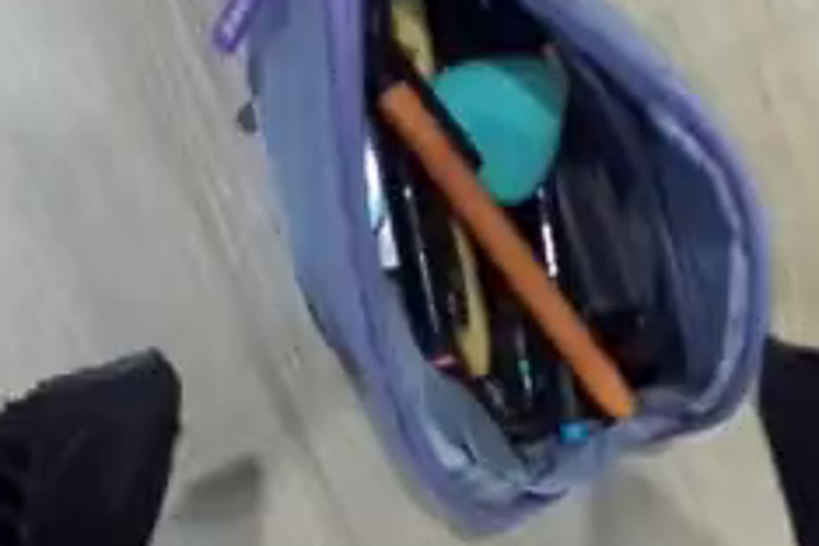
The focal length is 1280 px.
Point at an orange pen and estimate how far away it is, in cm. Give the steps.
Location: (505, 250)
Endpoints: (389, 89), (626, 414)
Span in pixels = √((626 - 389)² + (414 - 89)²) = 402 px
True span ≈ 11.1 cm
Depth = focal length × true span / span in pixels = 1280 × 11.1 / 402 = 35.3 cm
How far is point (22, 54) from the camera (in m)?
0.38
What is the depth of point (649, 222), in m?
0.35
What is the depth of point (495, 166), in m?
0.36
